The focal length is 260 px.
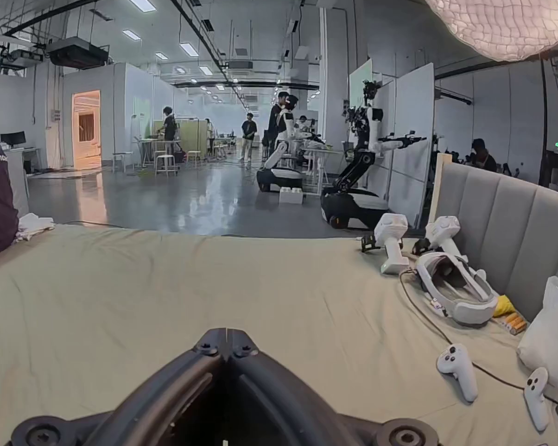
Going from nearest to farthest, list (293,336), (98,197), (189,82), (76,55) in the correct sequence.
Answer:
(293,336) < (98,197) < (76,55) < (189,82)

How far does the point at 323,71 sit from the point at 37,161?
769.2cm

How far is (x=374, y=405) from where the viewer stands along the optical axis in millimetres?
355

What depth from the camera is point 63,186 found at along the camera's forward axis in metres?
3.913

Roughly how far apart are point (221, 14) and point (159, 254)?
7.489 meters

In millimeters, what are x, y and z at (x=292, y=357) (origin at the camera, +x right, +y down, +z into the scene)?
(33, 251, 457)

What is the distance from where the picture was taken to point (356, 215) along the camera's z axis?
258.2cm

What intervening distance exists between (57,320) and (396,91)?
12.433ft

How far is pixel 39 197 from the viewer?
3.189 m

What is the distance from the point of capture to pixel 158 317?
507 mm

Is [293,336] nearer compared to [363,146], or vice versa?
[293,336]

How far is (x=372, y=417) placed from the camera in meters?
0.335

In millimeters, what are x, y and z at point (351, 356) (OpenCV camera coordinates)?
(149, 258, 468)

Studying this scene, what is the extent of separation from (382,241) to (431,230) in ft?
0.718

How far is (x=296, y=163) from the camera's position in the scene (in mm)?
4256

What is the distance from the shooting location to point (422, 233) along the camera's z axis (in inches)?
100.74

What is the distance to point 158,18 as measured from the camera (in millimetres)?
4802

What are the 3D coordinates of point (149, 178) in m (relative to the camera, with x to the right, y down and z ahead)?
(-2.532, -0.888, 4.716)

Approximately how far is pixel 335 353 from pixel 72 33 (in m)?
8.112

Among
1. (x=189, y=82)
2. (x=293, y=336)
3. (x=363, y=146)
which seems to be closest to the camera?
(x=293, y=336)

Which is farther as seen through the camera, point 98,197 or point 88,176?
point 88,176

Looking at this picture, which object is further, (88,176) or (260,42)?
(260,42)

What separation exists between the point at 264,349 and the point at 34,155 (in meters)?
7.936
